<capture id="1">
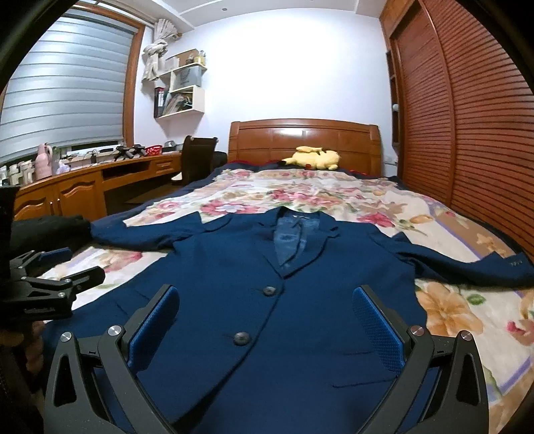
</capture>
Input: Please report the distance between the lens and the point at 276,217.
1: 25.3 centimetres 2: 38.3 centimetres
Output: 2
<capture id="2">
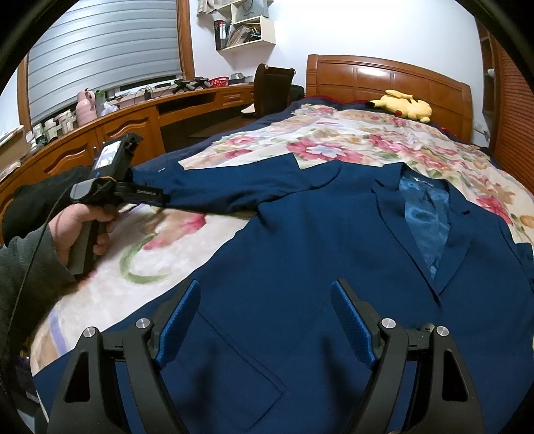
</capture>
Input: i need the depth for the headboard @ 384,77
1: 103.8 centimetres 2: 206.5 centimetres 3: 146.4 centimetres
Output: 1
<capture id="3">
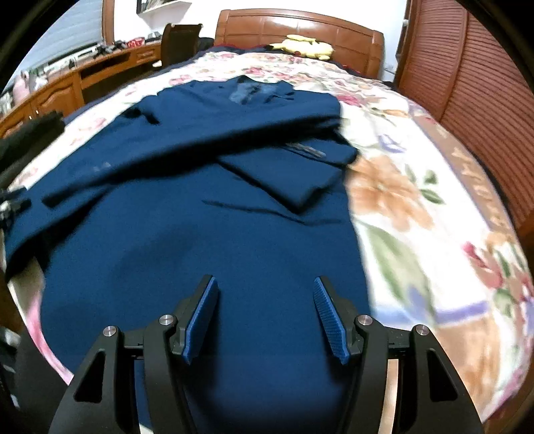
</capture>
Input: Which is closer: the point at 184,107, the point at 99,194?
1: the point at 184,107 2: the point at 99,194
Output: 2
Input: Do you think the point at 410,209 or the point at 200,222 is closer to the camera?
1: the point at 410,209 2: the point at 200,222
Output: 2
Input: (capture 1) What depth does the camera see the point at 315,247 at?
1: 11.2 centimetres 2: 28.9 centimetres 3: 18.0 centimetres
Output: 2
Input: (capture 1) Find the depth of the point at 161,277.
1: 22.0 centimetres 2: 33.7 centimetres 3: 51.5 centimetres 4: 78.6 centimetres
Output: 1
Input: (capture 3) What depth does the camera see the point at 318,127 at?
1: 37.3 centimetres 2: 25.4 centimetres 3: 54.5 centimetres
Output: 2
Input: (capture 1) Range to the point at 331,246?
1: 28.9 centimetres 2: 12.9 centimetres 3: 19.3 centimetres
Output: 1
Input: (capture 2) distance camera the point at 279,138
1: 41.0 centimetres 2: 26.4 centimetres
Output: 1
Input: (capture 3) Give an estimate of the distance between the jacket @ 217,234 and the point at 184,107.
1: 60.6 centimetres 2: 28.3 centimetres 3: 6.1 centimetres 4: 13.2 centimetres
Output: 2
